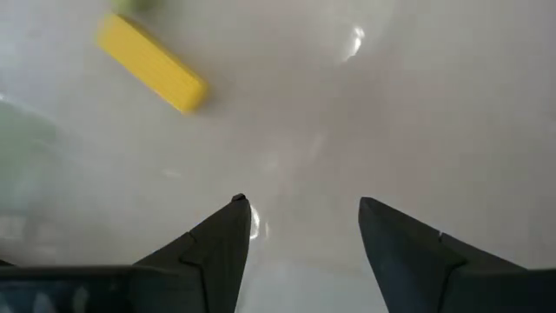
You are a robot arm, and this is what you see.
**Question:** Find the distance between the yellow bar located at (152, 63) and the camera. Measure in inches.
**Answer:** The camera is 7.6 in from the yellow bar located at (152, 63).

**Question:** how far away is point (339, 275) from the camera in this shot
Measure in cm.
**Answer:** The camera is 24.4 cm from point (339, 275).

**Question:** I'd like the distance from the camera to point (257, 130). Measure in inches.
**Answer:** The camera is 8.1 in from point (257, 130).

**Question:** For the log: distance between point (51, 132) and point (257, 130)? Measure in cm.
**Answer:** It comes to 16.3 cm.

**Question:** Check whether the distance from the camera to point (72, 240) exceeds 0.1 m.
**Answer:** yes

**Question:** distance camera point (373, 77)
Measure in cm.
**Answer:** It's 18.9 cm away.

